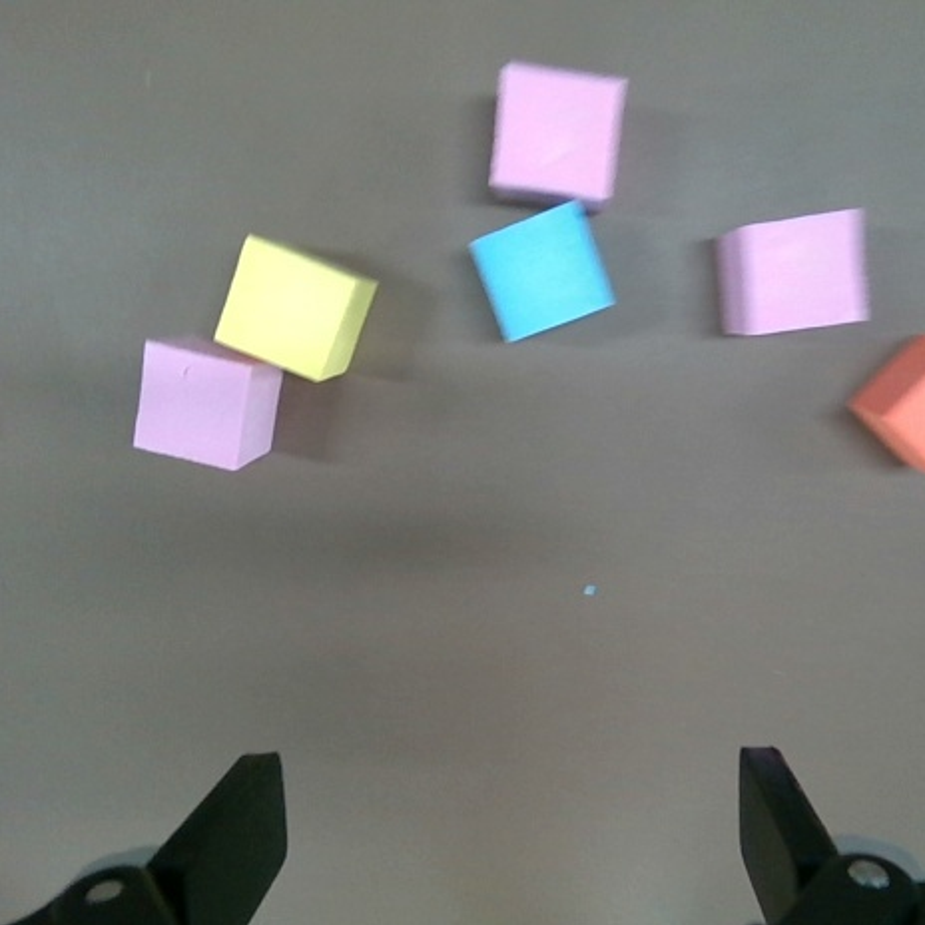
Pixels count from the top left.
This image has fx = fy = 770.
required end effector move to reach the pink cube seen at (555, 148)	0.9 cm right, then 20.7 cm up, then 26.9 cm forward
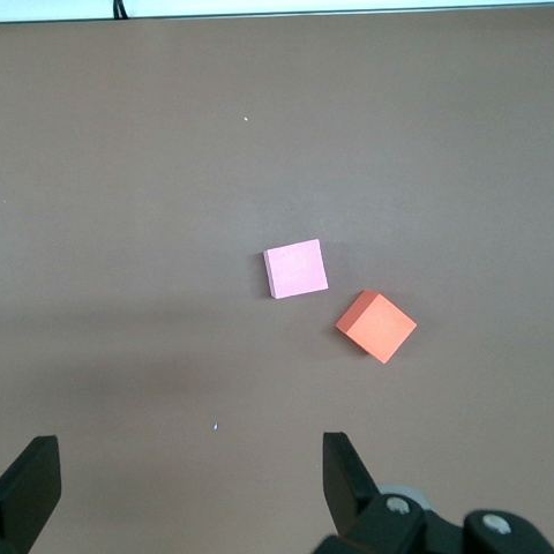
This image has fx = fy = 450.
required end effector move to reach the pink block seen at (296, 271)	10.3 cm right, then 2.5 cm up, then 37.1 cm forward
